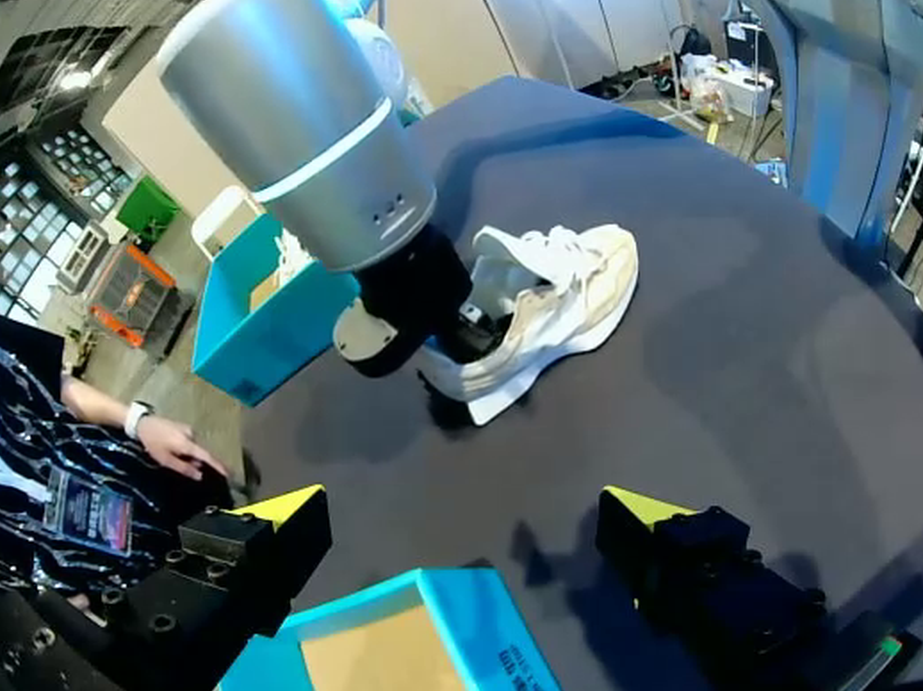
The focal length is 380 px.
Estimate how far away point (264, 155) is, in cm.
14.4
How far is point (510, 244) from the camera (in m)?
0.313
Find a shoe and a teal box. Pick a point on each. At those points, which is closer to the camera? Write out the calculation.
Shoe: pixel (565, 284), depth ≈ 33.9 cm
Teal box: pixel (248, 351), depth ≈ 51.7 cm
Depths: 33.9 < 51.7
Closer: shoe
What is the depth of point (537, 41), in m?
1.704
